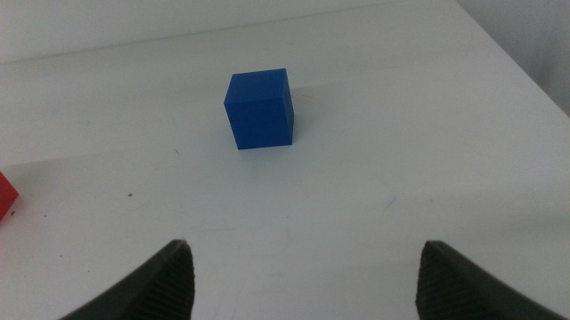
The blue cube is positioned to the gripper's left.
